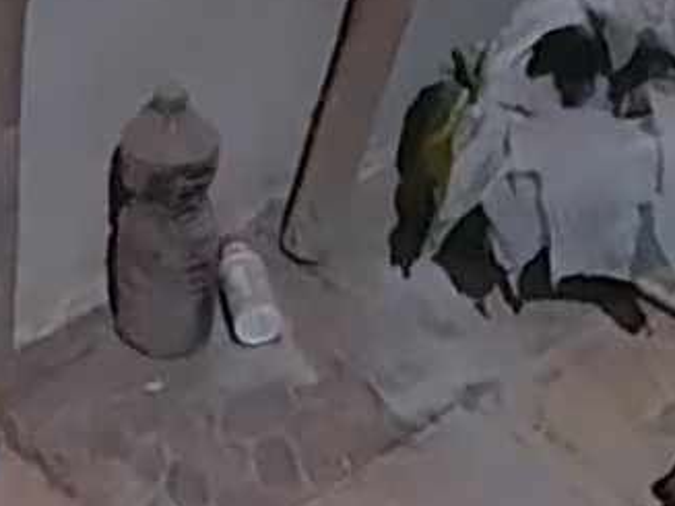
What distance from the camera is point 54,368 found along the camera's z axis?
1.41 metres

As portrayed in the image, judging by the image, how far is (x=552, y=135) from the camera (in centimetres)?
134.5

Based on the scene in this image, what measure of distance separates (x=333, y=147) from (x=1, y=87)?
44.3 cm

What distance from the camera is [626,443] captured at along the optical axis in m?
1.39

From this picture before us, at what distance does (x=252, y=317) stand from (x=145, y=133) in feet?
0.87

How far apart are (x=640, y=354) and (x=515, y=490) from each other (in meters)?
0.24

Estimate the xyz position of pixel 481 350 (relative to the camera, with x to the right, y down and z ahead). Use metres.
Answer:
(0.151, 0.102, 1.465)

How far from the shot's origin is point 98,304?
143.4cm

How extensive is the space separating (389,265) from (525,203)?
0.795 ft

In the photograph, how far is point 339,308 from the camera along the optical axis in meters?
1.50

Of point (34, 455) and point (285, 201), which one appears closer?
point (34, 455)

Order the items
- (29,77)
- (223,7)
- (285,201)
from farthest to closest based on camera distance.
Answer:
(285,201) → (223,7) → (29,77)

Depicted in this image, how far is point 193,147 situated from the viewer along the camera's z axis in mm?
1262

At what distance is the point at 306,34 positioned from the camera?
4.677ft

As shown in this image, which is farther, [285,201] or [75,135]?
[285,201]

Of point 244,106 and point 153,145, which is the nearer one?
point 153,145

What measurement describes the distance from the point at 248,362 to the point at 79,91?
1.114ft

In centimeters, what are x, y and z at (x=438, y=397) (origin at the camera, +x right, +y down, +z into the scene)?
(10.2, 14.7, 141.2)

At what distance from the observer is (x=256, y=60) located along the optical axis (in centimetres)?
140.8

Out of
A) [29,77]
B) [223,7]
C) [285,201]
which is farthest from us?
[285,201]

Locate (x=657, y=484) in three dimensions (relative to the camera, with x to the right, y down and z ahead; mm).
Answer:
(301, 218, 1337)

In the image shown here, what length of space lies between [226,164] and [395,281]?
0.23m

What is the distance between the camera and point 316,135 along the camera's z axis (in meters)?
1.50
